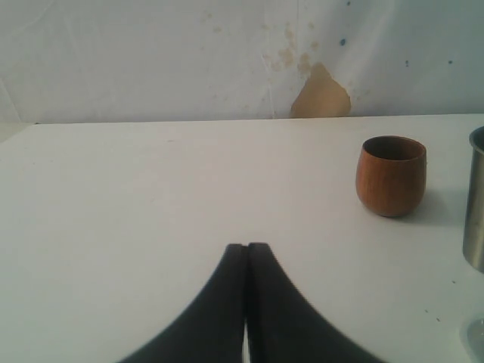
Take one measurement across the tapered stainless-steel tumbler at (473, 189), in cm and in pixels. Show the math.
Real size ≈ 12.7 cm
Endpoints: (473, 131), (473, 267)
Size in pixels = 267 - 131 = 136 px
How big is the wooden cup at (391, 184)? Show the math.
Real size ≈ 9.2 cm
Endpoints: (391, 136), (391, 216)
Size in pixels = 216 - 136 = 80 px
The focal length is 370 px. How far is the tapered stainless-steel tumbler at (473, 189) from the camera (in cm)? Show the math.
Distance from the camera = focal length * real size / size in pixels = 370 * 12.7 / 136 = 34.6 cm
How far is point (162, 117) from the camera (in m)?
0.77
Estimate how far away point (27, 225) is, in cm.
46.9
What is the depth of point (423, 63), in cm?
64.3
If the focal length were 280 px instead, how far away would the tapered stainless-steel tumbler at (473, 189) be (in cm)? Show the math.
Distance from the camera = focal length * real size / size in pixels = 280 * 12.7 / 136 = 26.1 cm
